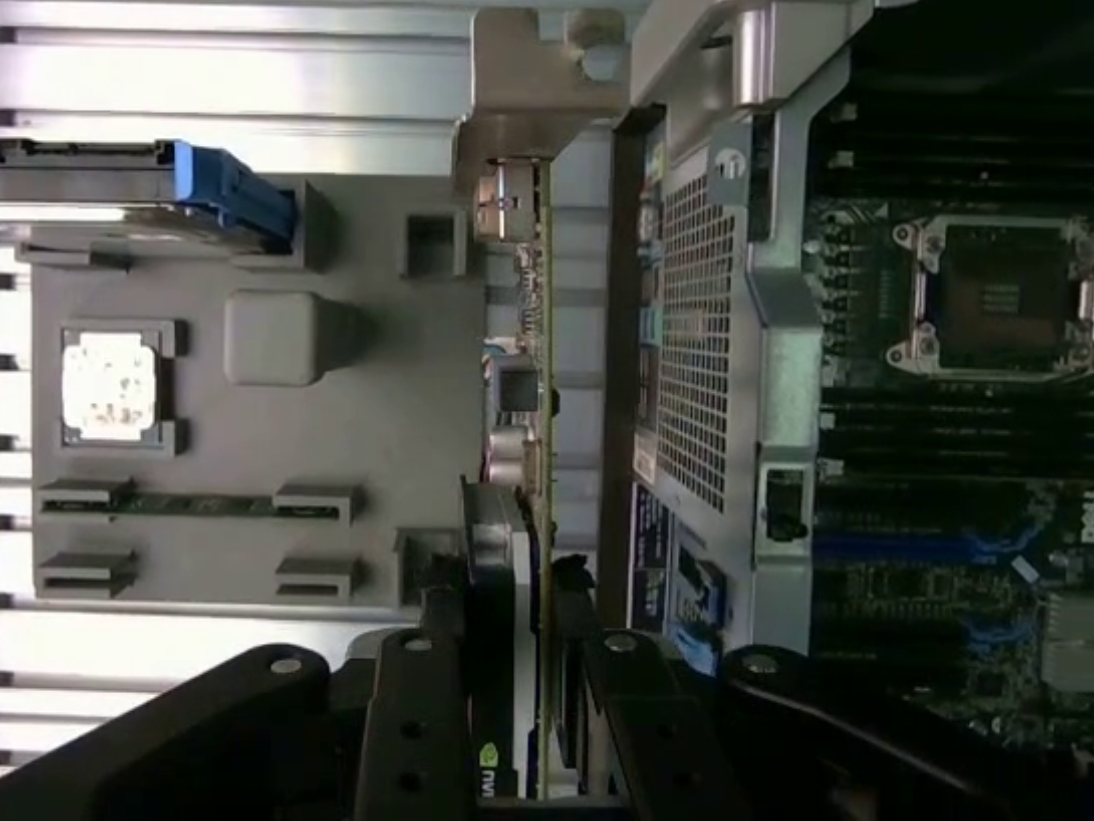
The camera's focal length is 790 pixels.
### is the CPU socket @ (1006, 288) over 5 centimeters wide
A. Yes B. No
A

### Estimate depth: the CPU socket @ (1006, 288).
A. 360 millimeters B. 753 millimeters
A

